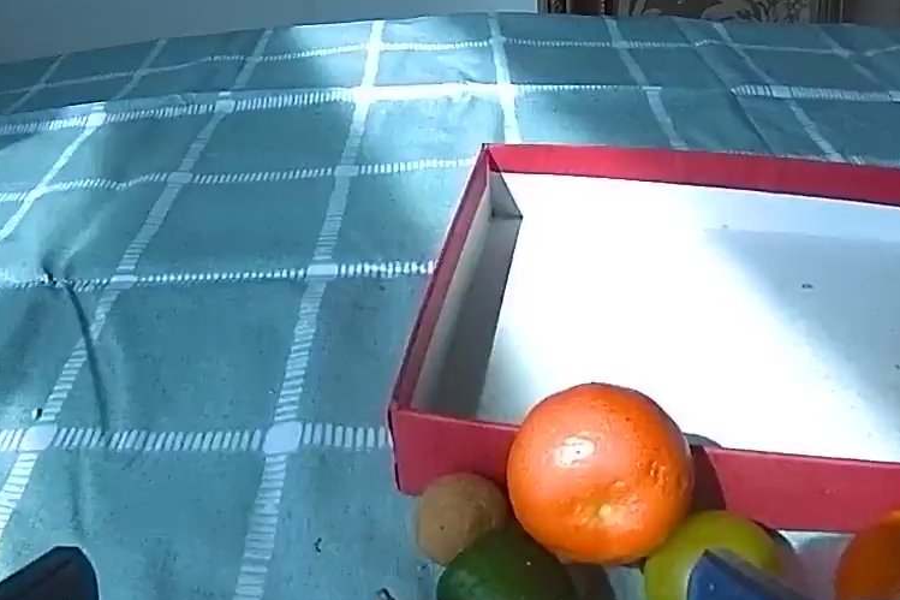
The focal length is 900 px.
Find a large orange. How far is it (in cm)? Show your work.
Location: (595, 468)
Edge pixels: (506, 473), (692, 473)
Size in pixels = 692 - 506 = 186 px
Actual size ≈ 4.4 cm
Distance = focal length · actual size / size in pixels = 900 · 4.4 / 186 = 21.3 cm
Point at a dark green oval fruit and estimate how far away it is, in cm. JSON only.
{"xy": [501, 587], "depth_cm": 20.6}
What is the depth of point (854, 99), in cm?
51.8
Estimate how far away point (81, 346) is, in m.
0.346
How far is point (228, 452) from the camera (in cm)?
29.0
